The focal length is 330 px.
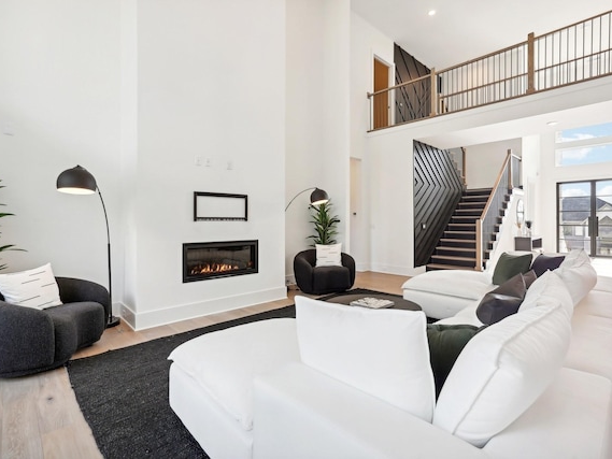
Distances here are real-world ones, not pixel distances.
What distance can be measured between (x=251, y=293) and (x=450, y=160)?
628cm

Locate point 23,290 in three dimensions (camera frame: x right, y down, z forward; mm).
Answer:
(-2347, 509, 2766)

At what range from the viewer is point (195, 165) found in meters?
3.83

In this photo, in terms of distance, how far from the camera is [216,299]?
402 cm

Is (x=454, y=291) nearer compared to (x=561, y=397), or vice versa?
(x=561, y=397)

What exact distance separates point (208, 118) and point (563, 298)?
12.4 feet

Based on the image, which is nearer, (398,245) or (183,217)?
(183,217)

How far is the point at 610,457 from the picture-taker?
80cm

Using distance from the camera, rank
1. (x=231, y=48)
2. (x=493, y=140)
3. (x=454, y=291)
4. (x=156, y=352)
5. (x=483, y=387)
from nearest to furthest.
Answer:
(x=483, y=387), (x=156, y=352), (x=454, y=291), (x=231, y=48), (x=493, y=140)

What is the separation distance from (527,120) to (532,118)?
0.33 feet

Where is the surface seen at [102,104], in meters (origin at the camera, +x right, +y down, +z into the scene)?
(-2.30, -1.42, 3.76)

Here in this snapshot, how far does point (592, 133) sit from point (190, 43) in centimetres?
1182

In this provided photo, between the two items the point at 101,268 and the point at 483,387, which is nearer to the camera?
the point at 483,387

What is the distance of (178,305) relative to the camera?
145 inches

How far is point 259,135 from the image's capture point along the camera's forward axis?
14.6ft

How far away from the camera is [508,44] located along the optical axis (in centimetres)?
856

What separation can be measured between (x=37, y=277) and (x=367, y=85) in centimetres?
679

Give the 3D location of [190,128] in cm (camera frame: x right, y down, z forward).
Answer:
(-132, -117, 379)

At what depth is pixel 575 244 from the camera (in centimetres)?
1029

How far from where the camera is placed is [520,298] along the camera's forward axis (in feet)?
5.62

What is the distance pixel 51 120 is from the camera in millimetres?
3470

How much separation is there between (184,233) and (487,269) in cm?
596

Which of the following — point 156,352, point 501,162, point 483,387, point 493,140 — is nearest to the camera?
point 483,387
